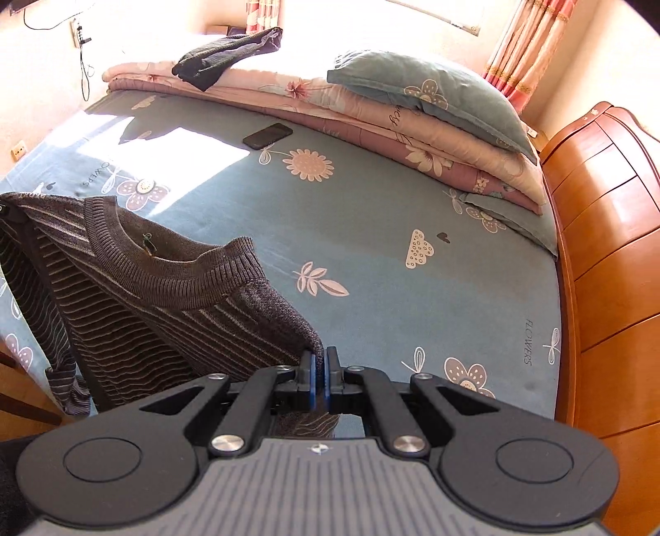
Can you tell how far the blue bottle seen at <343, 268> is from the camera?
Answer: There isn't a blue bottle in this view.
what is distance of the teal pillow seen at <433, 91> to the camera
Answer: approximately 72.1 cm
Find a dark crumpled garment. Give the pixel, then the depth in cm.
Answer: <227, 54>, 82.4 cm
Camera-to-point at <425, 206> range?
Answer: approximately 85.7 cm
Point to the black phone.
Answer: <267, 136>
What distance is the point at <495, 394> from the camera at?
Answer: approximately 58.5 cm
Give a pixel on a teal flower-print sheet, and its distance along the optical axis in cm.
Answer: <371, 215>, 79.6 cm
